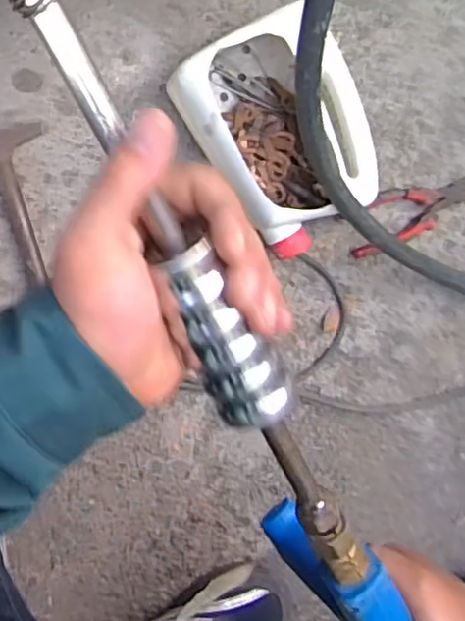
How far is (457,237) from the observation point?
79.0 cm

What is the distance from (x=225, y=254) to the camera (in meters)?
0.277

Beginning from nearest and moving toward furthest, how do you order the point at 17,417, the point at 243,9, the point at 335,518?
the point at 17,417
the point at 335,518
the point at 243,9

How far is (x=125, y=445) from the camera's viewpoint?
0.725 meters

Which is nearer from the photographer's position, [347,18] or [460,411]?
[347,18]

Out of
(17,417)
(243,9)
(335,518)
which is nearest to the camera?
(17,417)

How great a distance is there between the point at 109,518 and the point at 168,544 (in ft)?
0.245

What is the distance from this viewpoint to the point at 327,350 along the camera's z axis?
76.5 cm

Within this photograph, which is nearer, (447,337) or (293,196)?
(293,196)

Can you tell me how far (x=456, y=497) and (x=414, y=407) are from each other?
126 mm

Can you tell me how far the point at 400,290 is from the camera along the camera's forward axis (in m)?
0.778

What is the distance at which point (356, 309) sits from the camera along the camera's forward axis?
767 millimetres

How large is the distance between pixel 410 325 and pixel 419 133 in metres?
0.229

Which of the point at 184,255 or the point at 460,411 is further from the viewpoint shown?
the point at 460,411

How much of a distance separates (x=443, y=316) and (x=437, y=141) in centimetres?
21.0

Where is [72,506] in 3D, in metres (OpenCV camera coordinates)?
(-0.179, 0.216, 0.720)

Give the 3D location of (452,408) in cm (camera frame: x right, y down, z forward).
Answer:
(26.5, 11.6, 81.7)

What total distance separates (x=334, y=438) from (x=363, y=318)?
0.484 ft

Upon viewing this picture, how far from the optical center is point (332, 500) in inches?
14.96

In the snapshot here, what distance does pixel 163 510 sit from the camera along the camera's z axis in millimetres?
744

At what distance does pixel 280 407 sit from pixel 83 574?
0.506 meters

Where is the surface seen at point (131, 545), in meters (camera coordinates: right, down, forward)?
(-0.114, 0.262, 0.737)

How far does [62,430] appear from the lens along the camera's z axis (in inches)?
11.04
